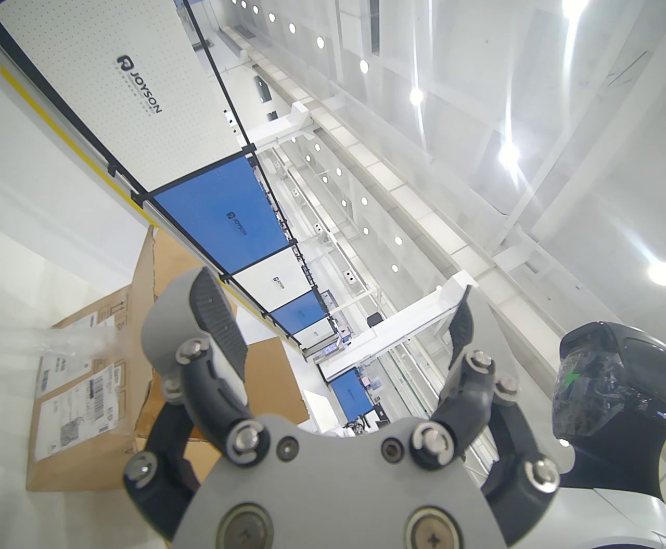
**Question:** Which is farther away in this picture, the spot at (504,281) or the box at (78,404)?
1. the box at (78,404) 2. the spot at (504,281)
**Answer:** 2. the spot at (504,281)

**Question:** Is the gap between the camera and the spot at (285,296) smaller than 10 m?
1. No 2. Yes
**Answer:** 2. Yes

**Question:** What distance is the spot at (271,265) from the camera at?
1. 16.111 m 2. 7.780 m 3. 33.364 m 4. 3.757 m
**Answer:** 4. 3.757 m

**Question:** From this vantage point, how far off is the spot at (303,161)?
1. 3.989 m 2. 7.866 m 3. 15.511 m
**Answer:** 2. 7.866 m

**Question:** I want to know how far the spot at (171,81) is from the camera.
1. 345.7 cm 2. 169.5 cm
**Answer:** 2. 169.5 cm

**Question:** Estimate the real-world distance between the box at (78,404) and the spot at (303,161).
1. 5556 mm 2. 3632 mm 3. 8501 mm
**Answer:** 3. 8501 mm

